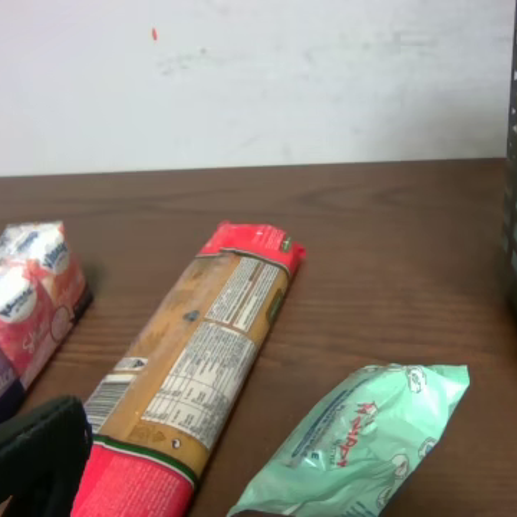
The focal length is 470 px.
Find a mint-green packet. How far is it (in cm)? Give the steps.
Location: (368, 432)
Endpoints: (311, 411), (399, 485)
Size in pixels = sqrt((399 - 311)**2 + (485 - 411)**2) = 115 px
Physical size ~ 5.5 cm
Distance from the camera = focal length * physical size / size in pixels = 470 * 5.5 / 115 = 22.5 cm
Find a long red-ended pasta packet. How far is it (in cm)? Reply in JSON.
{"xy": [160, 402], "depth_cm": 26.7}
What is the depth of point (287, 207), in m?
0.522
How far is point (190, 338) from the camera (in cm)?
30.9
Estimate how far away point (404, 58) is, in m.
0.537
